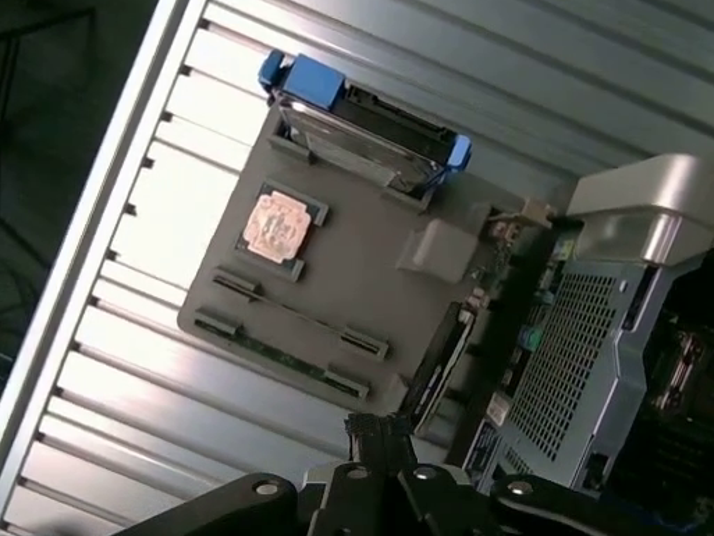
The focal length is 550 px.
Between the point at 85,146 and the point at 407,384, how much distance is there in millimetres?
1122

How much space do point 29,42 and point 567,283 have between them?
4.426ft

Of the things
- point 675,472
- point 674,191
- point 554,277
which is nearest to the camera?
point 674,191

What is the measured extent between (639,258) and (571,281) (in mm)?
81

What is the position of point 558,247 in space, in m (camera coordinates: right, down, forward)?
(0.153, -0.016, 0.416)

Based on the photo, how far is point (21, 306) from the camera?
1272 mm

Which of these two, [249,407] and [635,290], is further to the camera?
[249,407]

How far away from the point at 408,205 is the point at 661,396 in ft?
0.816

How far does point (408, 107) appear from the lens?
0.440 metres

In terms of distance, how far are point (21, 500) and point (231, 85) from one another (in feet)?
1.242

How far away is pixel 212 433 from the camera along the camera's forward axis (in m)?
0.443

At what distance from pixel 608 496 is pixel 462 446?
0.121m

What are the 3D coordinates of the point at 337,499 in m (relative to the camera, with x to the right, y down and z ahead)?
(-0.003, 0.041, 0.096)

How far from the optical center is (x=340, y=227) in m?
0.430

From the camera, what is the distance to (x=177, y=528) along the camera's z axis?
8.6 centimetres

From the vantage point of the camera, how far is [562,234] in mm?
420

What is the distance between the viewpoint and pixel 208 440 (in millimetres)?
443

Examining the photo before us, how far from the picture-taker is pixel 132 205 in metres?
0.442

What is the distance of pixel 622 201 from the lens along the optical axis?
0.312 m

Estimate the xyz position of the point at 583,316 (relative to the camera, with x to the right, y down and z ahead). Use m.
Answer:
(0.139, 0.030, 0.336)

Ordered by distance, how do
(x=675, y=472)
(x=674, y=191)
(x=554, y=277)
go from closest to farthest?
(x=674, y=191), (x=554, y=277), (x=675, y=472)

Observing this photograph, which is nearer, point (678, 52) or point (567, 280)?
point (567, 280)

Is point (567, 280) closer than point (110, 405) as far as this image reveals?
Yes
